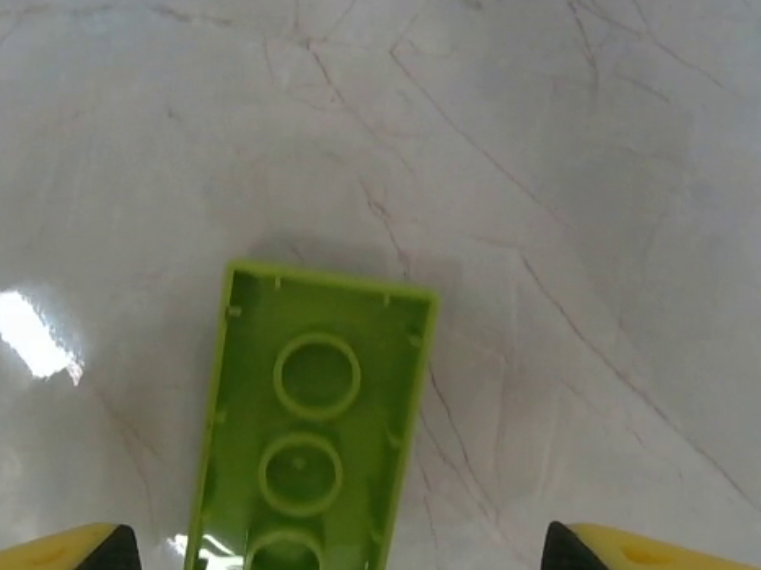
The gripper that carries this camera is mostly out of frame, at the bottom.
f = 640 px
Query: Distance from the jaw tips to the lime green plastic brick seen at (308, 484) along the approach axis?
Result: 1.0 centimeters.
